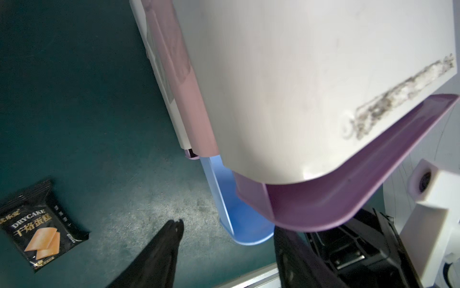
Figure out whether the black packet at column 41, row 229 lies left or right of the hand. Return JSON. -> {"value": "left"}
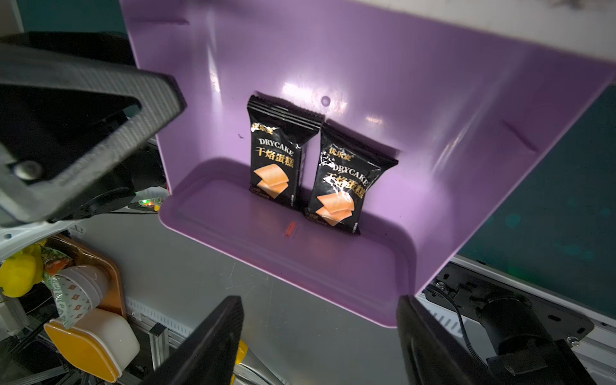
Figure out whether the cookies at column 343, row 187 lies left or right of the hand. Return JSON. -> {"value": "right"}
